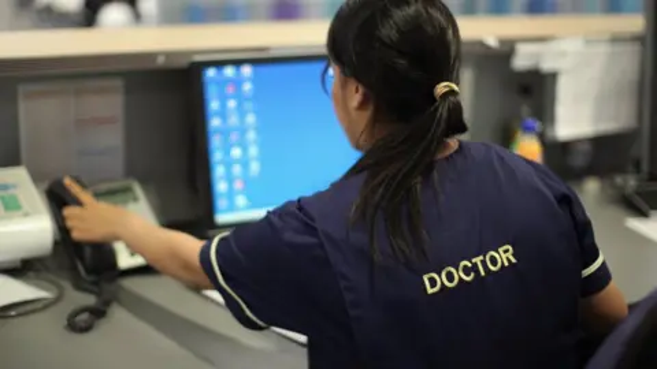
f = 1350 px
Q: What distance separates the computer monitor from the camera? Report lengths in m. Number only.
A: 2.42
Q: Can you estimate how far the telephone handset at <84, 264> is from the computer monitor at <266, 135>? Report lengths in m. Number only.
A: 0.41
